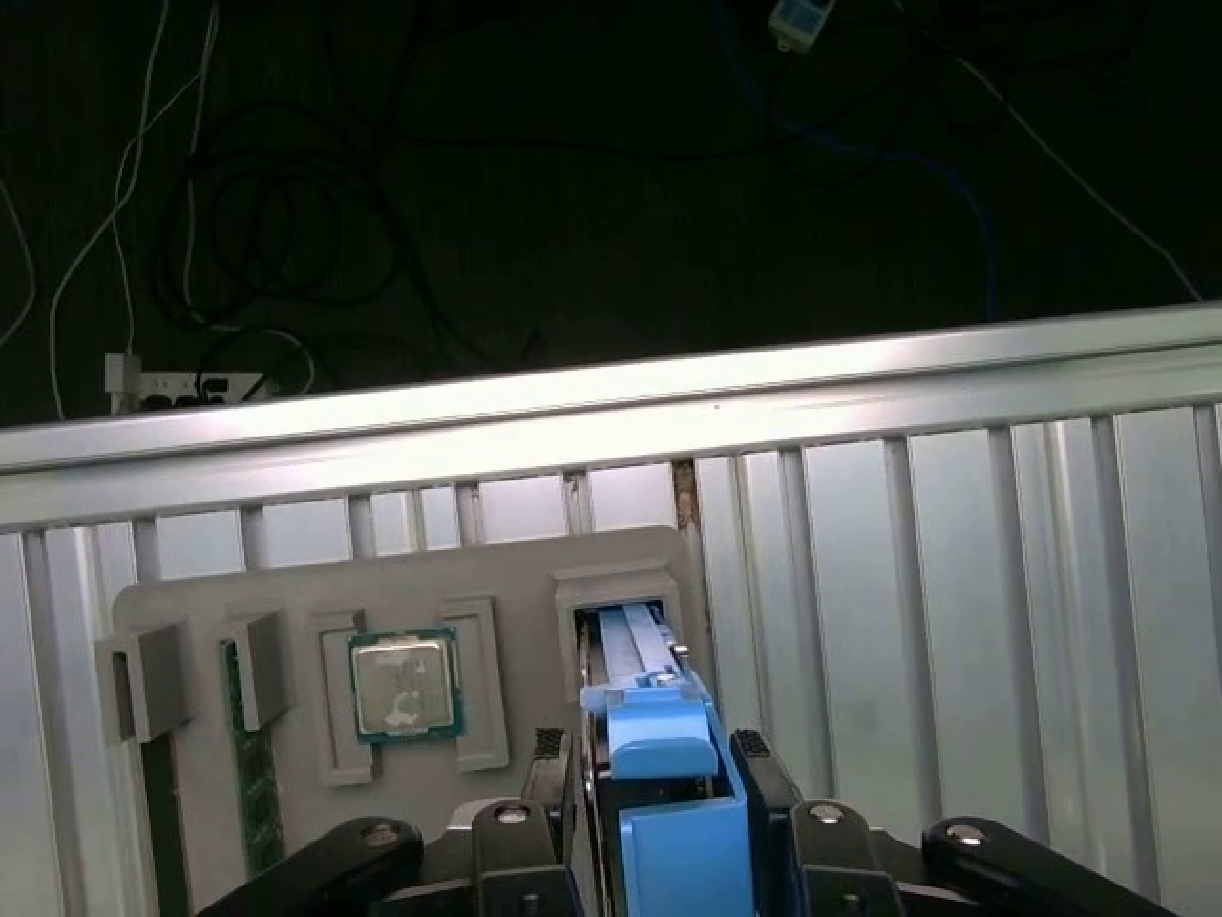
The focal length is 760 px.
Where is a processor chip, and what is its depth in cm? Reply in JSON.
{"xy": [405, 686], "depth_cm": 25.6}
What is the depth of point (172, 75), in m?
1.109
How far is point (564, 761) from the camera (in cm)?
13.0
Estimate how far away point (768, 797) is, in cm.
11.9
